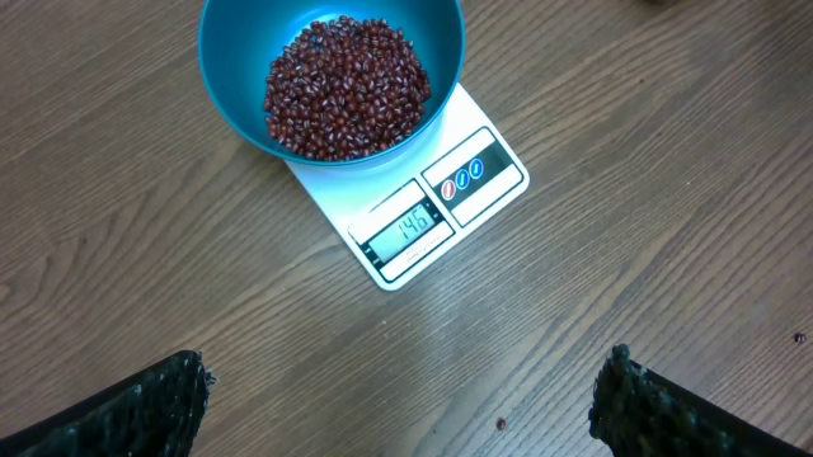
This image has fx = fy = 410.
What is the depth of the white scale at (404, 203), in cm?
33.3
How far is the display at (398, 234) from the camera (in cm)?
33.3
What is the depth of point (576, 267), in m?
0.346
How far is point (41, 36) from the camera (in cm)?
36.5
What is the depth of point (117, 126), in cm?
35.5
